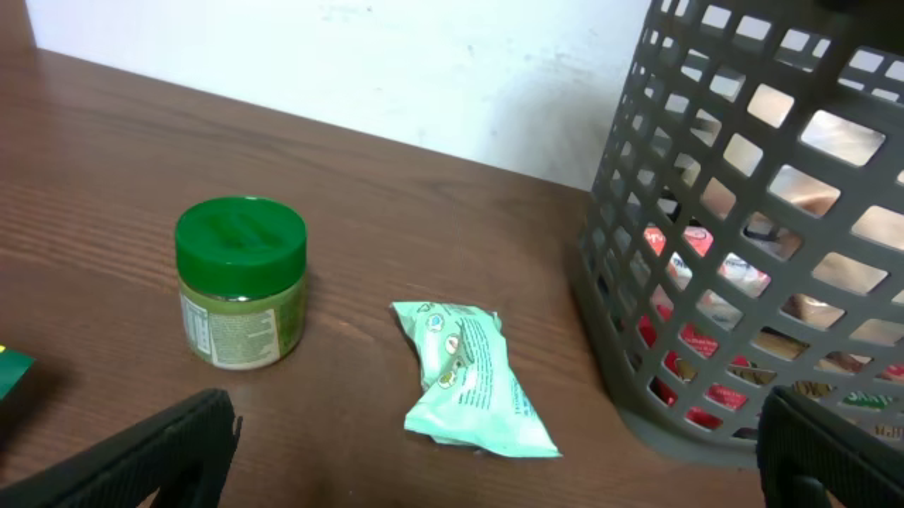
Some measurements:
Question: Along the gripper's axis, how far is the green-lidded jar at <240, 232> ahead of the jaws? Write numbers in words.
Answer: fifteen centimetres

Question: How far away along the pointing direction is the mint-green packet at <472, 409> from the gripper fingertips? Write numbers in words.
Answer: eleven centimetres

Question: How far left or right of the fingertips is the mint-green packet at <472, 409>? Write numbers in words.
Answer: right by one centimetre

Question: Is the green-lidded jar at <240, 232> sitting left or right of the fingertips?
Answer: left

